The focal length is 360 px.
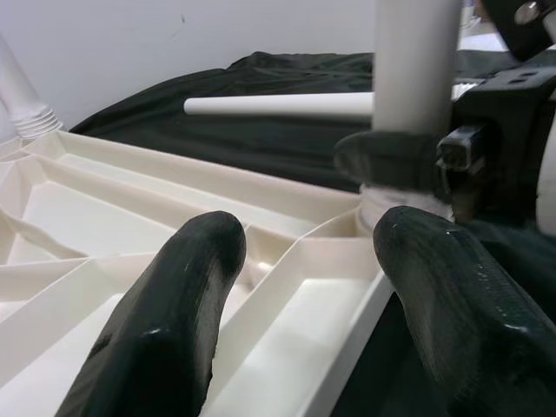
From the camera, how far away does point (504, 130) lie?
0.133 metres

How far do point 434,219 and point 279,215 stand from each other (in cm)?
18.8

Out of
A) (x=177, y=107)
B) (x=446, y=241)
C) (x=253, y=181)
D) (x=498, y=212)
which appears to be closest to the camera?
(x=446, y=241)

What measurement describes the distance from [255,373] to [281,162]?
22.4 centimetres

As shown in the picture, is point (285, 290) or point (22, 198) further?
point (22, 198)

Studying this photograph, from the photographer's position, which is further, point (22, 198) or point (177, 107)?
point (177, 107)

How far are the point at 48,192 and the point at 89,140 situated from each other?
0.080 meters

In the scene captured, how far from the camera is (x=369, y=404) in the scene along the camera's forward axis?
150 mm

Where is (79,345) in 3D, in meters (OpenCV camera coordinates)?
(-0.109, 0.072, 0.183)

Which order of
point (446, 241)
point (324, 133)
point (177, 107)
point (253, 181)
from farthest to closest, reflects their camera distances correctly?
point (177, 107)
point (324, 133)
point (253, 181)
point (446, 241)

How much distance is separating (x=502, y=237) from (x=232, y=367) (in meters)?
0.180

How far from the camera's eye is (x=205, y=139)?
0.421m

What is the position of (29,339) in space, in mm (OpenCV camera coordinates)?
(-134, 68, 182)

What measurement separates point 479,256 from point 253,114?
16.28 inches

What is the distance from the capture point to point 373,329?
0.178m

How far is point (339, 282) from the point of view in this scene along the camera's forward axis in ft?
0.648

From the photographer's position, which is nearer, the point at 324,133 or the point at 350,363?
the point at 350,363

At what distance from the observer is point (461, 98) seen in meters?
0.146

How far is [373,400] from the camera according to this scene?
0.152 metres

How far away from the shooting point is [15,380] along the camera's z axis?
170mm

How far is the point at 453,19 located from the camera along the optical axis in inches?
6.14

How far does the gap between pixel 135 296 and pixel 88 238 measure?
232 mm

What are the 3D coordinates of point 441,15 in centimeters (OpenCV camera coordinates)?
(6.9, -8.6, 15.4)
